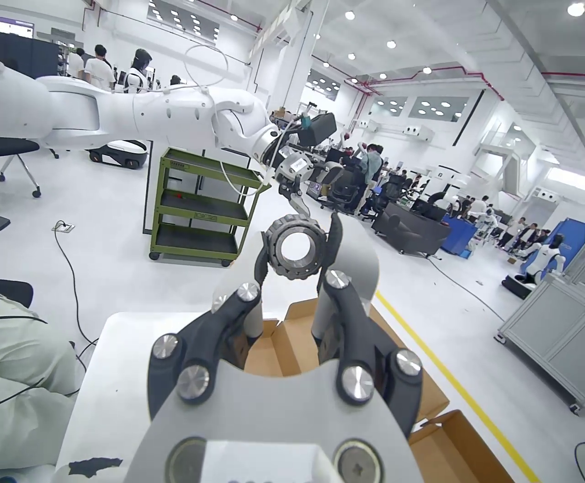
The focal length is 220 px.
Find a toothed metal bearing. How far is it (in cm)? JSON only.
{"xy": [301, 269], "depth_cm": 12.3}
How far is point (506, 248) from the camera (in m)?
4.461
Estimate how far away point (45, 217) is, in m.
1.600
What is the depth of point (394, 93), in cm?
577.9
